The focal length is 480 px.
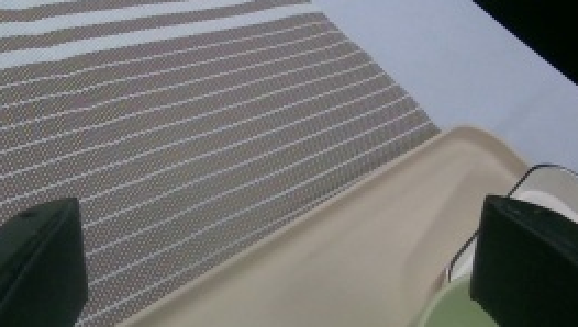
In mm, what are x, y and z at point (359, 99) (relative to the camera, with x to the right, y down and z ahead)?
(47, -44, 343)

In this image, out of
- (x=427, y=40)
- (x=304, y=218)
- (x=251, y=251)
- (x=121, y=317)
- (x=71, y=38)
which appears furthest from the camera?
(x=427, y=40)

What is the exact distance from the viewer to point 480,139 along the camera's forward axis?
35.8 cm

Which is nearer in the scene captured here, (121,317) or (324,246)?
(121,317)

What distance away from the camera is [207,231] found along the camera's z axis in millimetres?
222

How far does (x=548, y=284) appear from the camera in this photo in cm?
8.0

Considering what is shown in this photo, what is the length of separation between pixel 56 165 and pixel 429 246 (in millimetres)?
203

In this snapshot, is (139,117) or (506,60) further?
(506,60)

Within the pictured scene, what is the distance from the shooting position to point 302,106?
0.31 metres

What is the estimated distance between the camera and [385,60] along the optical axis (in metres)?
0.39

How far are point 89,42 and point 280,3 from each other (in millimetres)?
167

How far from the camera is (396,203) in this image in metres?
0.29

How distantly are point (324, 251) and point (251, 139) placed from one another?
7.7 centimetres

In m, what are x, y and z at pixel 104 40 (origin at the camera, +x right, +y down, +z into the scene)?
(-0.109, -0.073, 0.274)

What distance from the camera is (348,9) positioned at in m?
0.42

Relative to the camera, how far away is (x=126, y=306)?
183 millimetres

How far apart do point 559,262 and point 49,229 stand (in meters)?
0.08

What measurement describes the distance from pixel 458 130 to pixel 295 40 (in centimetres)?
13.2

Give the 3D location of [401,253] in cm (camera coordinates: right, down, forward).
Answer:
(6.0, 4.9, 26.4)

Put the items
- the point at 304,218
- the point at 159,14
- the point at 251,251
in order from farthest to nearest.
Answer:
the point at 159,14 → the point at 304,218 → the point at 251,251

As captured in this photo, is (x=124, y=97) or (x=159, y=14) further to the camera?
(x=159, y=14)

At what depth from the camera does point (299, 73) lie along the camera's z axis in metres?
0.33

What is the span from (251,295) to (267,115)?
0.398 ft
